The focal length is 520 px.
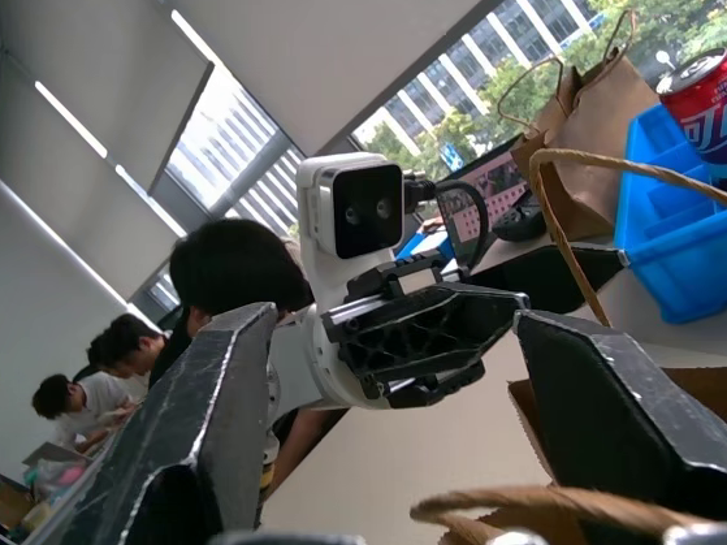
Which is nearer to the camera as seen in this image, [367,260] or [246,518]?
[246,518]

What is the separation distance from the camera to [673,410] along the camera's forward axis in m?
0.066

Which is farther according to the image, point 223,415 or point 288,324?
point 288,324

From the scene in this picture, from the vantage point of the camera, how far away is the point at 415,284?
23.0 centimetres

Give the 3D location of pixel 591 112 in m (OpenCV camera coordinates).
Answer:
(0.282, -0.198, 0.633)

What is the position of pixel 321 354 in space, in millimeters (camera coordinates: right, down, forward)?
(-23, 45, 285)

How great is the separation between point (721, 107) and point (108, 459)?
0.488 m

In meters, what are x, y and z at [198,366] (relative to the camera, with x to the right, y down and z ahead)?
(-0.023, 0.013, 0.072)

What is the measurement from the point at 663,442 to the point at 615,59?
71.6 centimetres

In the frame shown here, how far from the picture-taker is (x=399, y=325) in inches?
8.54

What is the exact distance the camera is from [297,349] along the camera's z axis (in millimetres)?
295

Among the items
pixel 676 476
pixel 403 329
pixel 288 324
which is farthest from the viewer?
pixel 288 324

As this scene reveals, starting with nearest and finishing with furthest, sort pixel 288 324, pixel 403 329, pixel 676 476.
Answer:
pixel 676 476 < pixel 403 329 < pixel 288 324

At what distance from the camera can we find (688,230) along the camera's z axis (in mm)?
392

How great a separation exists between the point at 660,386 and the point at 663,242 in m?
0.391

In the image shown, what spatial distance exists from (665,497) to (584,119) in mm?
651

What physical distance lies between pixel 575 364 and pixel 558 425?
0.58 inches

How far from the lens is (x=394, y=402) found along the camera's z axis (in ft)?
0.775

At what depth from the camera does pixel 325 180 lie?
9.08 inches

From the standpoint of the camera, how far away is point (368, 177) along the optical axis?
0.239 m

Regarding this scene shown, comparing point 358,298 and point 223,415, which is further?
point 358,298

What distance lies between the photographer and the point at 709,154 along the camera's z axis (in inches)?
16.81
